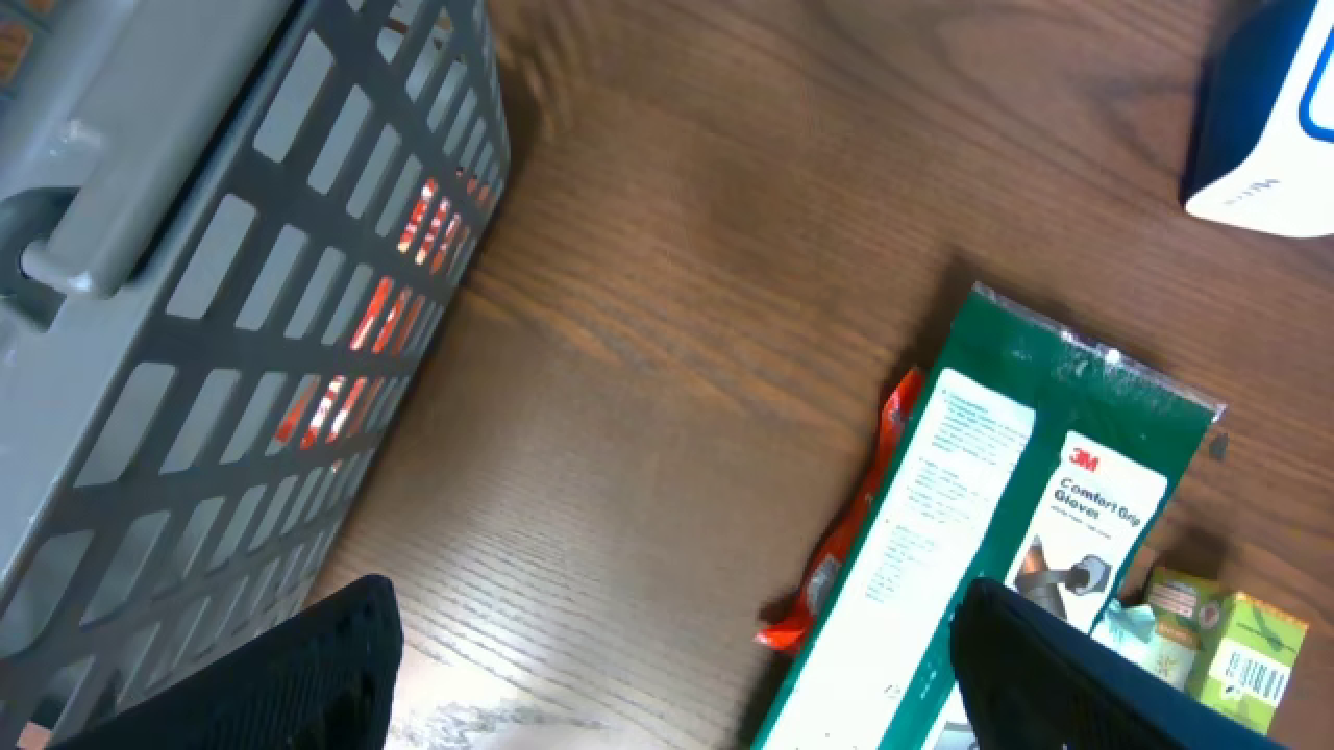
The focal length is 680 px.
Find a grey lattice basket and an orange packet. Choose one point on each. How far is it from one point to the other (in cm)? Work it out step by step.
Grey lattice basket: pixel (201, 388), depth ≈ 15.0 cm
Orange packet: pixel (784, 634), depth ≈ 36.0 cm
Difference in the image plane ≈ 21.3 cm
Depth difference = 36.0 - 15.0 = 21.0 cm
Straight-line distance = sqrt(difference in the image plane^2 + depth difference^2) = sqrt(21.3^2 + 21.0^2) = 29.9 cm
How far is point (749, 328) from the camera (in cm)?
37.5
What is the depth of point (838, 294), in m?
0.378
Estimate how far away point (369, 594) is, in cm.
8.8
